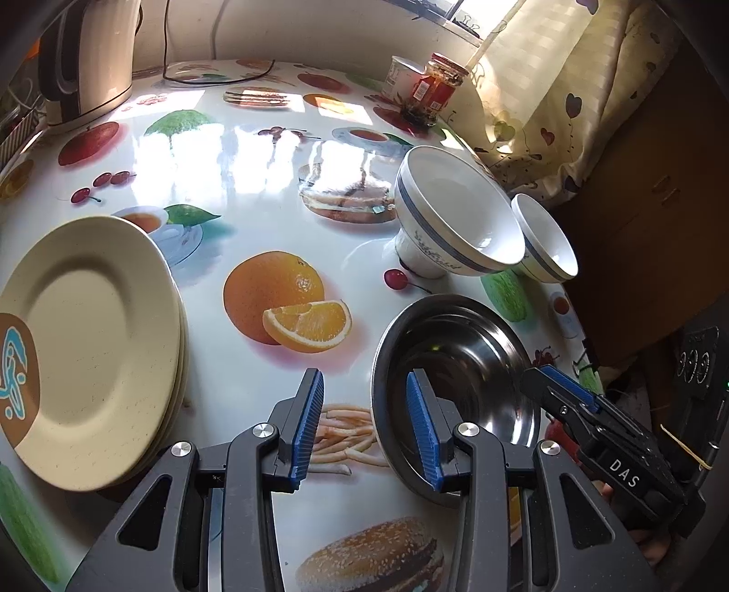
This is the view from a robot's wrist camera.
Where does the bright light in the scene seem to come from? A window at the top
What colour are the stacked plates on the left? Cream or pale yellow
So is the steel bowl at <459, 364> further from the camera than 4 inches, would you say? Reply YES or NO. YES
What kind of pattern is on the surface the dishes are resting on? Printed pictures of food
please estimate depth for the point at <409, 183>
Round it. It's 6 inches away.
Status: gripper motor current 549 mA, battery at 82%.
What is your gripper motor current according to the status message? 549 mA
